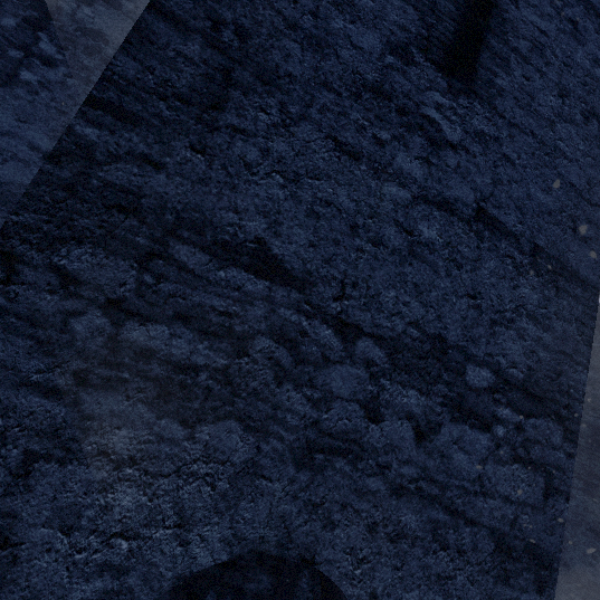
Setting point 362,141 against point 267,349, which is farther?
point 362,141

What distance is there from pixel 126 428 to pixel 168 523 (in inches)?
17.2

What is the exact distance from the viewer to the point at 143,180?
1626 mm

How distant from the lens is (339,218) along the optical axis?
196 cm

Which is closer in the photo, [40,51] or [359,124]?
[359,124]

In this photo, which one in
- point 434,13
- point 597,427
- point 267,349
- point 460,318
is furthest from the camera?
point 597,427

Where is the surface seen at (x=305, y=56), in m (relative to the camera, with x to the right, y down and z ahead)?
(0.03, -1.38, 1.99)

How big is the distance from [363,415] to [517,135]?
7.35 ft

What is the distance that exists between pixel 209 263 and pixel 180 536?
1.19 m

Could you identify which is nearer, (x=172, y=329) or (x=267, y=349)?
(x=172, y=329)

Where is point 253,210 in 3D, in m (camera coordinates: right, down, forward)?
(-0.24, -0.45, 1.79)

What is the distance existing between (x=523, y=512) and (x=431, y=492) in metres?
0.69

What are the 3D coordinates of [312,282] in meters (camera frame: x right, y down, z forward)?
(0.06, -0.10, 1.86)

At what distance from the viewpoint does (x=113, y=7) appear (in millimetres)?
4093

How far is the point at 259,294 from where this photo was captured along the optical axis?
1761mm

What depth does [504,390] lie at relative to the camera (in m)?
2.23

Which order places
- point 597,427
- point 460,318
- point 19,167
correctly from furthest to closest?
point 597,427 > point 19,167 > point 460,318

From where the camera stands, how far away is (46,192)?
149 centimetres

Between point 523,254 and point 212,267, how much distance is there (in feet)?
6.76

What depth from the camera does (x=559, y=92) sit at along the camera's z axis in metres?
2.74

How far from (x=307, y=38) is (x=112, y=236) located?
1562 millimetres

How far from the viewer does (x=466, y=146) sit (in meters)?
2.34

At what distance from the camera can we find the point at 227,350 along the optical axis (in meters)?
1.68
